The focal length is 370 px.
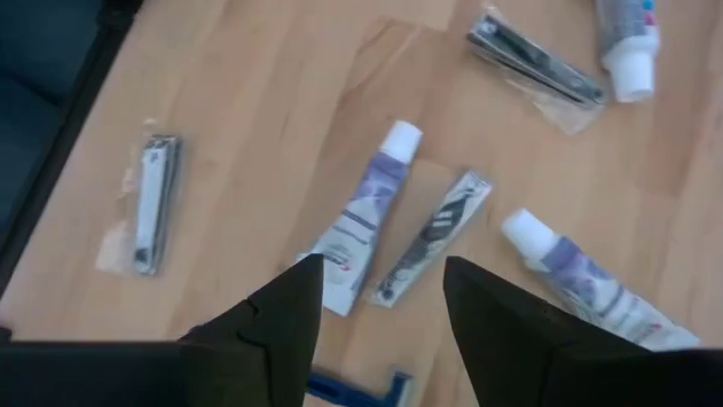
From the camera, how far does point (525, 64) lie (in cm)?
19.7

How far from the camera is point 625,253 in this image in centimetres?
18.4

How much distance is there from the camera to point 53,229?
21.0cm

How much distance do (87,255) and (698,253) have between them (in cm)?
31.9

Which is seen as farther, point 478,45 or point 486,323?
point 478,45

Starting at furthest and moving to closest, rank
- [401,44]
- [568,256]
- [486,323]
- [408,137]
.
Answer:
[401,44] > [408,137] > [568,256] > [486,323]

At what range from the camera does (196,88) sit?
220mm

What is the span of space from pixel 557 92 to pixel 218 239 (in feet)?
0.653

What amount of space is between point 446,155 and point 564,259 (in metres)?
0.076

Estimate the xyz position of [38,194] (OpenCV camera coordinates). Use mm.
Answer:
(-190, -5, 214)

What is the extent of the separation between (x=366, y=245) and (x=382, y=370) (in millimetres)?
62

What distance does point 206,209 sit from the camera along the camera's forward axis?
0.205 meters

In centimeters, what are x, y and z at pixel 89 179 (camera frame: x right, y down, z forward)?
(-15.9, -1.4, 21.4)

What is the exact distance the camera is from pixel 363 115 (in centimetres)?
20.9

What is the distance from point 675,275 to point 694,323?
23 mm

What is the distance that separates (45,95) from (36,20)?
0.176 ft

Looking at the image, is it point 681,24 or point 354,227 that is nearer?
point 354,227

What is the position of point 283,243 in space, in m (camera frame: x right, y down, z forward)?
(-0.042, 0.021, 0.198)

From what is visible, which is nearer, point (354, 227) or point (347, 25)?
point (354, 227)

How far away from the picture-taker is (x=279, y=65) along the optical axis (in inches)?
8.61

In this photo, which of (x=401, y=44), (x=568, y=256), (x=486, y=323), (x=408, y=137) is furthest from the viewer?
(x=401, y=44)

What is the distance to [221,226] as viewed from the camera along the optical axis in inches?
7.98

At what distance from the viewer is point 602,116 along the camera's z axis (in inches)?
7.80
